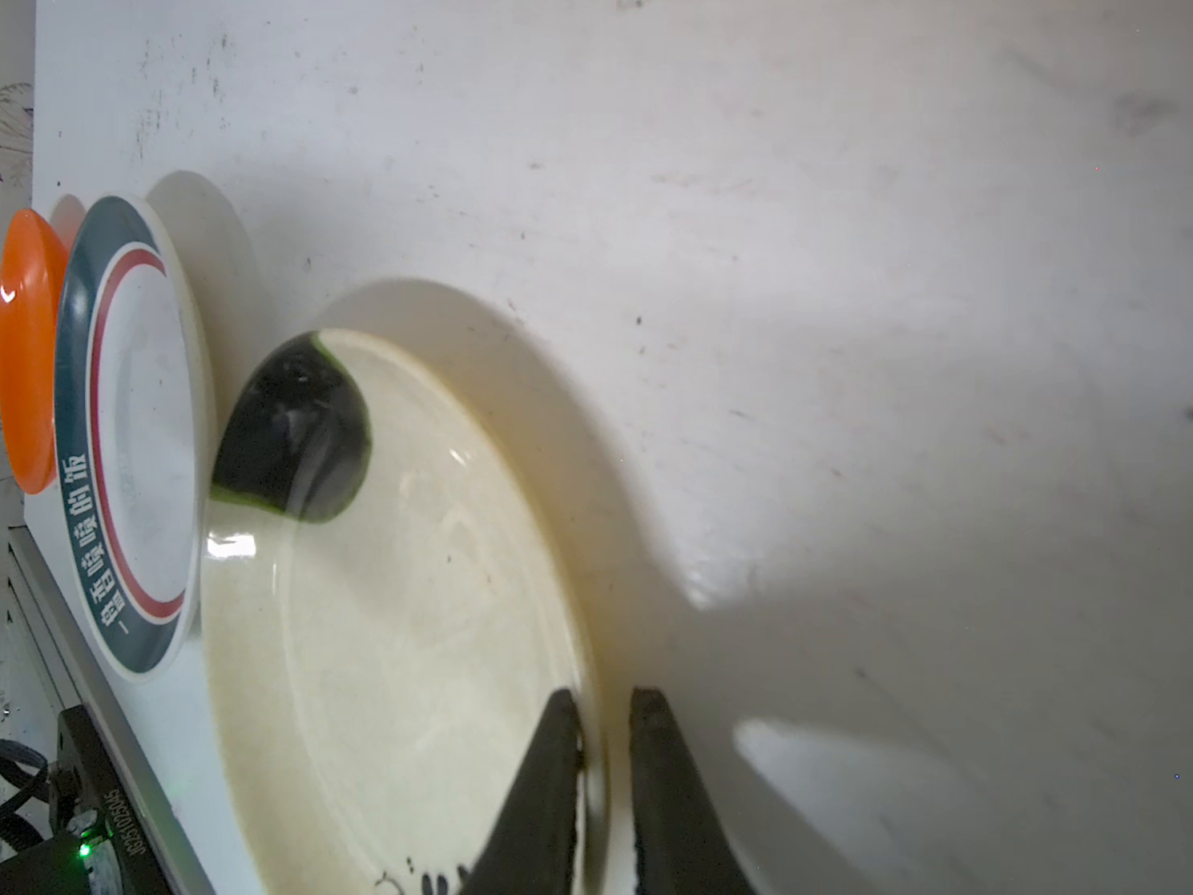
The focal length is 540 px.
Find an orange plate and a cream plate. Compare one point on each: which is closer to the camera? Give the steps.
Orange plate: at (16, 292), depth ≈ 33.2 cm
Cream plate: at (395, 639), depth ≈ 13.2 cm
Depths: 13.2 < 33.2
Closer: cream plate
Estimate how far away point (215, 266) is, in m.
0.198
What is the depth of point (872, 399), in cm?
7.5
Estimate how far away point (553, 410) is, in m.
0.106
